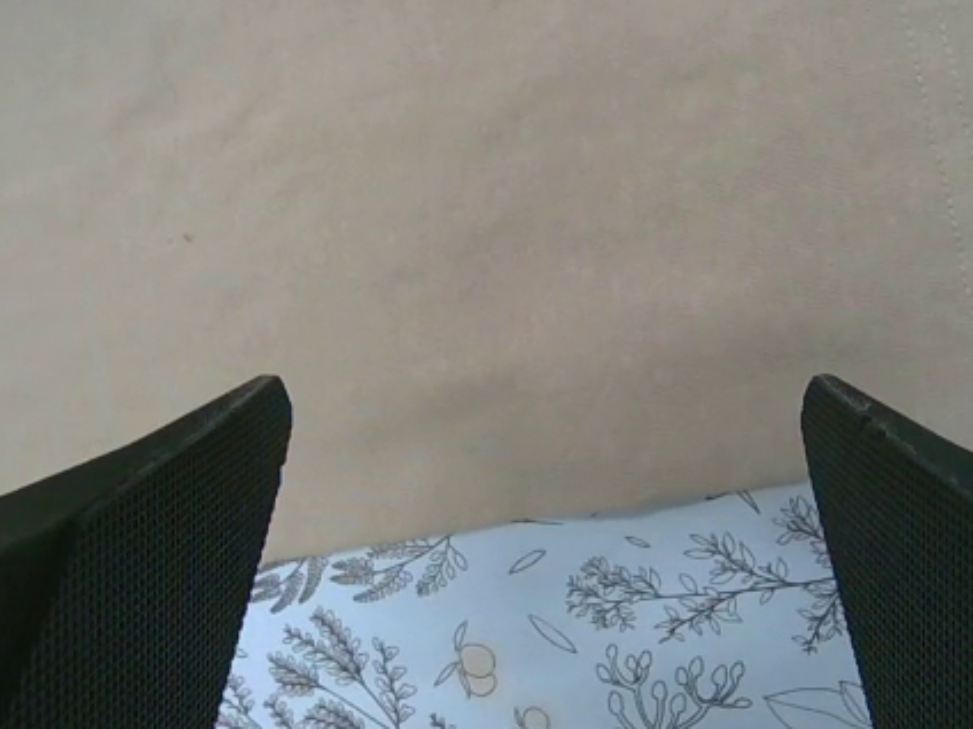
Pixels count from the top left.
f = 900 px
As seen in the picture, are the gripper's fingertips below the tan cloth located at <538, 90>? yes
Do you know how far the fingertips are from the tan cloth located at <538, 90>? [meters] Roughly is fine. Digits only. 0.09
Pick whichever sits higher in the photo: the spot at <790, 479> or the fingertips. the fingertips
